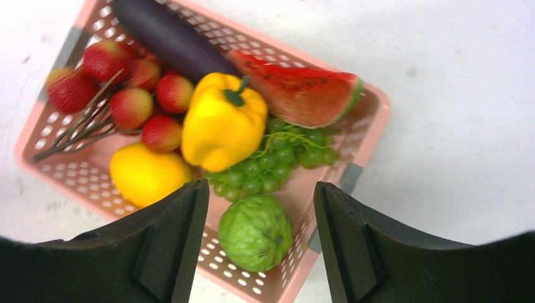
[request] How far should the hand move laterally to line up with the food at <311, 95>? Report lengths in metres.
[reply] Right: 0.043 m.
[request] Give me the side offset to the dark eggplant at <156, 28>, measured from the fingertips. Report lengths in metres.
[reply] Left: 0.101 m.
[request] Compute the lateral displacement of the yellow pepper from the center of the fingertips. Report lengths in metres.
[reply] Left: 0.029 m.
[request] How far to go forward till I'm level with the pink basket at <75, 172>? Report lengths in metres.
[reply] Approx. 0.089 m.
